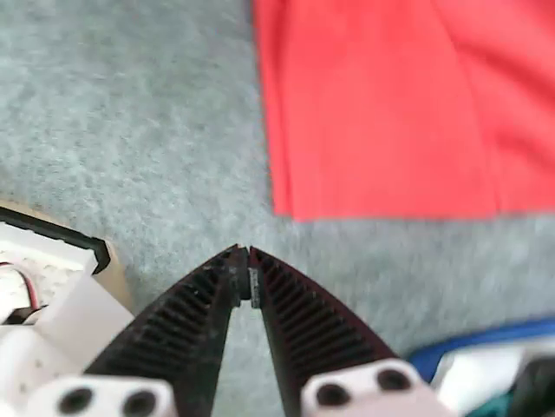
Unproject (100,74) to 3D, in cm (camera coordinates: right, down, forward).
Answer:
(-7.6, -5.7, 17.5)

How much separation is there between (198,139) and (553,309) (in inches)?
9.41

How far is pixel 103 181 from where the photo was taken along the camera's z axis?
19.6cm

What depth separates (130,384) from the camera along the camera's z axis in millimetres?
74

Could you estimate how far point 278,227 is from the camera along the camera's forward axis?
0.211 meters

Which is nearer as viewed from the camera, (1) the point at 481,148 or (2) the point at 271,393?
(1) the point at 481,148

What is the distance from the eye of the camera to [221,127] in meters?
0.188

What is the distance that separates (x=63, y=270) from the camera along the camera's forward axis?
19.9 centimetres

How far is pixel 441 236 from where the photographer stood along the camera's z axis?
21.9 centimetres

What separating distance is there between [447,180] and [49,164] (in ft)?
0.651

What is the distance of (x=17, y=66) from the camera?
172 mm

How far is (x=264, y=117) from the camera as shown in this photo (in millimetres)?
187

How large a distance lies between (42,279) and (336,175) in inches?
6.17

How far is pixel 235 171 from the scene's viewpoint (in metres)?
0.197

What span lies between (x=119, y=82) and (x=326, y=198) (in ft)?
0.372

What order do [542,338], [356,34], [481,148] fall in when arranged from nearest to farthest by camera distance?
[356,34], [481,148], [542,338]

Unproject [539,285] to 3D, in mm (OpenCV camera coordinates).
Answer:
(160, 49, 237)

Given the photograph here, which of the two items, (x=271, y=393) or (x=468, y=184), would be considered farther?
(x=271, y=393)

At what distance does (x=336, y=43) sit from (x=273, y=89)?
0.112 feet

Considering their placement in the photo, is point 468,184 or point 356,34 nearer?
point 356,34

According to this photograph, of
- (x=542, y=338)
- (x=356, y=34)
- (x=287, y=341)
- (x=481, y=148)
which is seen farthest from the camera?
(x=542, y=338)

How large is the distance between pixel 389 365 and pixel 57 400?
63mm

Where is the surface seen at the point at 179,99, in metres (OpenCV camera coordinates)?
(-0.043, -0.048, 0.181)
